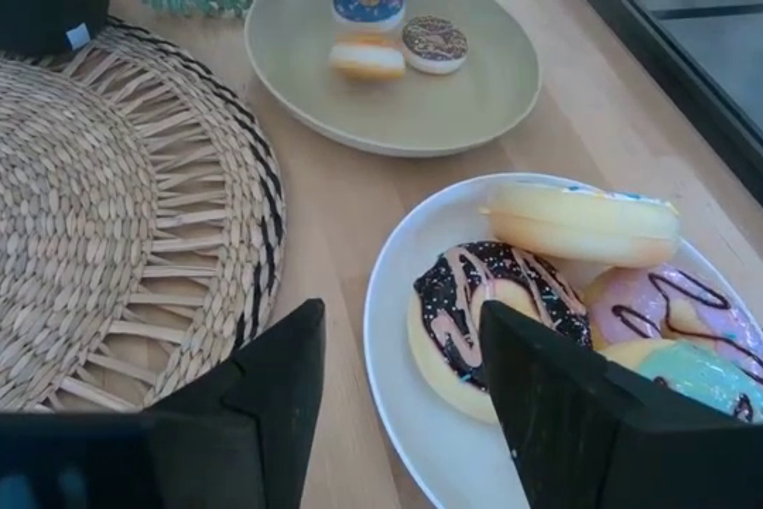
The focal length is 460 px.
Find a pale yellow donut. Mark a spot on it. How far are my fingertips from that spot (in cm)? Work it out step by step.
Where the fingertips would meet: at (399, 330), depth: about 10.9 cm
Pale yellow donut: at (613, 228), depth: about 18.5 cm
Forward = object depth - fingertip depth = 18.5 - 10.9 = 7.6 cm
Right of the fingertips: about 9.4 cm
Down from the fingertips: about -2.8 cm
Distance = sqrt(forward^2 + right^2 + down^2) = sqrt(7.6^2 + 9.4^2 + (-2.8)^2) = 12.4 cm
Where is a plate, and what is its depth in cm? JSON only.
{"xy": [452, 450], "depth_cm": 18.9}
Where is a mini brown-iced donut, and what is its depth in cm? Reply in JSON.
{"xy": [485, 270], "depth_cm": 20.9}
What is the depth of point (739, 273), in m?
0.266
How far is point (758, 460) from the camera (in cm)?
3.9
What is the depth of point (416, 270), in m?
0.227
